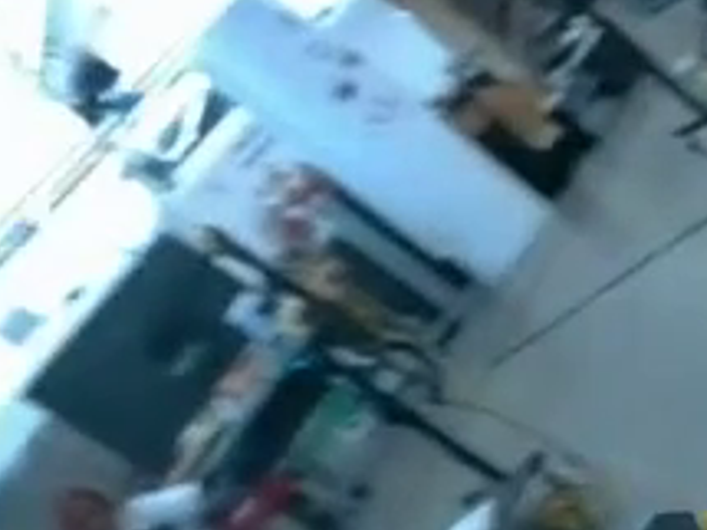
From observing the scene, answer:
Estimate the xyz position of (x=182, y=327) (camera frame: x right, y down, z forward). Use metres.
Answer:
(-0.479, 0.192, 3.338)

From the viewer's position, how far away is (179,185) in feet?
16.324

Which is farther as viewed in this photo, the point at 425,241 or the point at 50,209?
the point at 425,241

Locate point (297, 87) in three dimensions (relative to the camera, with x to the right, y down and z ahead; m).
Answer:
(-0.214, -0.780, 5.042)

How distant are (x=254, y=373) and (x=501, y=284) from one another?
2.282 metres

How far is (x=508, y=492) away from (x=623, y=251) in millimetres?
1319

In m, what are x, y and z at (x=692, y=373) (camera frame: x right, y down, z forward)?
(0.960, 0.304, 2.925)

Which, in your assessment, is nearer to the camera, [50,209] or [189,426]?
[189,426]

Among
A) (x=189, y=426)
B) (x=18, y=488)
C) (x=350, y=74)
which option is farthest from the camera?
(x=350, y=74)

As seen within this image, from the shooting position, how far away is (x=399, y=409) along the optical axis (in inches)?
143.66

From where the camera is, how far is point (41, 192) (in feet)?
15.481

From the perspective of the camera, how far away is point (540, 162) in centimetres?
500.1

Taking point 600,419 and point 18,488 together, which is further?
point 18,488

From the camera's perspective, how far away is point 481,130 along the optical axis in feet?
16.440

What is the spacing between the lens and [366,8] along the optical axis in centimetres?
499.5

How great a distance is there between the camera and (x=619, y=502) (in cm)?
280.7

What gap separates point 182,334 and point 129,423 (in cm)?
29.7

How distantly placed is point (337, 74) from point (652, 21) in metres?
1.514

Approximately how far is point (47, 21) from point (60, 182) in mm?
655

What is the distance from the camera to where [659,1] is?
4.119 metres

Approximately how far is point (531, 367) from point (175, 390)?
1.663 meters

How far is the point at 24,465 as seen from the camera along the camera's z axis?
3971mm

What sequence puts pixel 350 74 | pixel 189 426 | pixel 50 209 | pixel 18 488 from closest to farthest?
pixel 189 426 < pixel 18 488 < pixel 50 209 < pixel 350 74
